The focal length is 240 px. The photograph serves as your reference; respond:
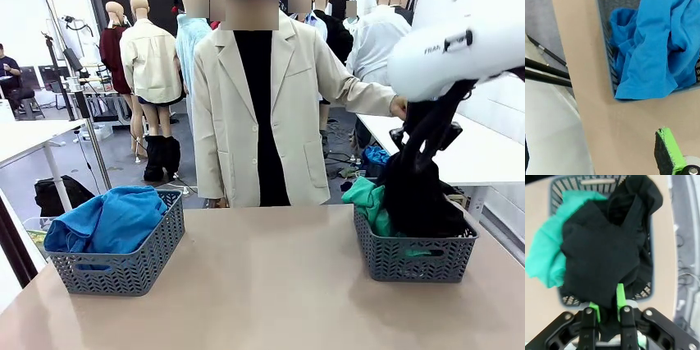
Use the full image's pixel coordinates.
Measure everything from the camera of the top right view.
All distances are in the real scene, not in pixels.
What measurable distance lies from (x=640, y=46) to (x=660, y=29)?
47mm

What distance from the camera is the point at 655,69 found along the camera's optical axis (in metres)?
0.385

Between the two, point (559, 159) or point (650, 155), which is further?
point (559, 159)

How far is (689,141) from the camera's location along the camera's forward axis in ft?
1.891

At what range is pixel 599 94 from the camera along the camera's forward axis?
0.601 metres

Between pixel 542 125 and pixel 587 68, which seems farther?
pixel 542 125

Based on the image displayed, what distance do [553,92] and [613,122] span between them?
0.858 meters

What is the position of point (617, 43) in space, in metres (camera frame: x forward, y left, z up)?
(0.505, -0.012, 0.095)

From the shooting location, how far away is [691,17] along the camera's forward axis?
0.394 metres

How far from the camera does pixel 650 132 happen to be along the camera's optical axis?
58.6 centimetres

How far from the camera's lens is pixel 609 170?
0.590 m

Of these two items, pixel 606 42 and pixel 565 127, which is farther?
pixel 565 127

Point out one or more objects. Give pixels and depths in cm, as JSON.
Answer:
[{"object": "blue tops", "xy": [657, 45], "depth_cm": 38.4}]

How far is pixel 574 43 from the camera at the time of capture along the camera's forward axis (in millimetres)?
612

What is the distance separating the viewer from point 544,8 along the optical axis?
1.549m

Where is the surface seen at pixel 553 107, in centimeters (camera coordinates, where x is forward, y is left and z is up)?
(119.9, 30.5, -10.6)

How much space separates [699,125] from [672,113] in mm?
80

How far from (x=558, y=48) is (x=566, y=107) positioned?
1.352 feet
